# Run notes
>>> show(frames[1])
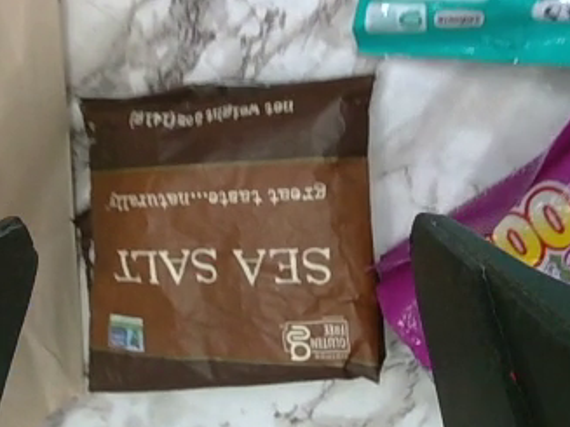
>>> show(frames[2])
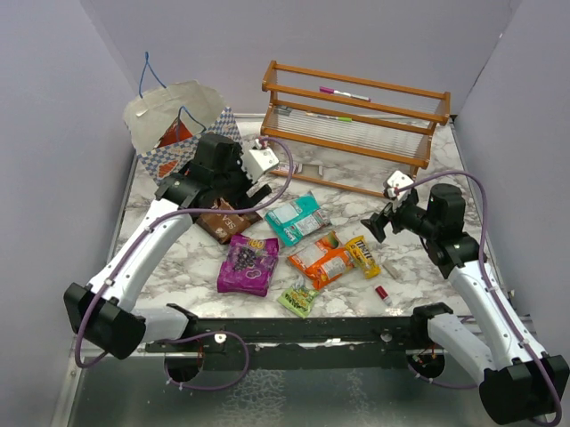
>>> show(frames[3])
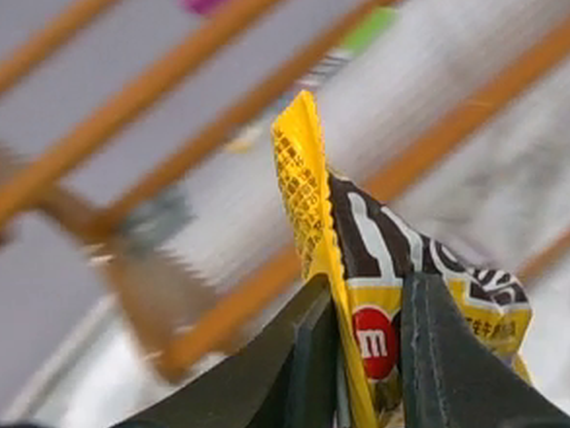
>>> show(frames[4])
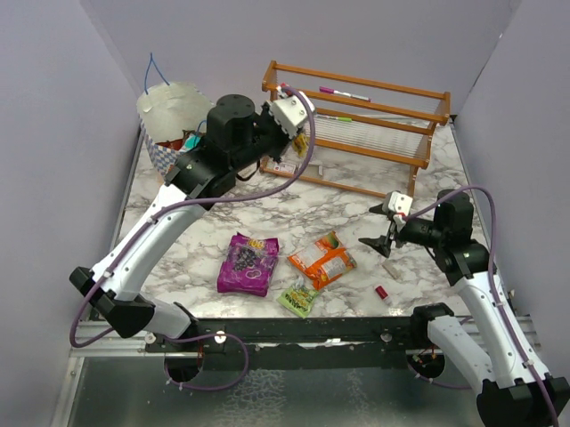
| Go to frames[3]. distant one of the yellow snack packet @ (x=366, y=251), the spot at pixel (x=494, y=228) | the spot at pixel (x=494, y=228) |
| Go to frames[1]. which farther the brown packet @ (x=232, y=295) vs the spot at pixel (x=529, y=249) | the brown packet @ (x=232, y=295) |
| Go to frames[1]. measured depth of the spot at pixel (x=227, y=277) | 0.346 m |
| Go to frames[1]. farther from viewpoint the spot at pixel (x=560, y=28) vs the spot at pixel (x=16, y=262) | the spot at pixel (x=560, y=28) |
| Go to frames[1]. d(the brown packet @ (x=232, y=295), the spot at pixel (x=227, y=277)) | 0.009 m |
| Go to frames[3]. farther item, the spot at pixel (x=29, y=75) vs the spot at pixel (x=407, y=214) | the spot at pixel (x=407, y=214) |
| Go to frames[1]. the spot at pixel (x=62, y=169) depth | 0.391 m |
